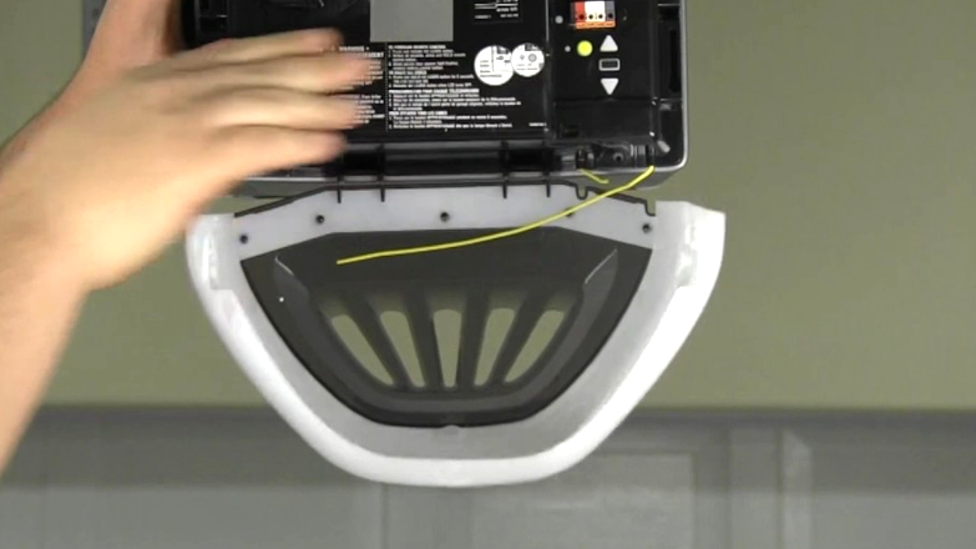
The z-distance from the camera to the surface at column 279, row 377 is 98cm.
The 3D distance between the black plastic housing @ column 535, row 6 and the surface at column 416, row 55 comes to 7cm.
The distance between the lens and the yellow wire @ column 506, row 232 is 96cm.
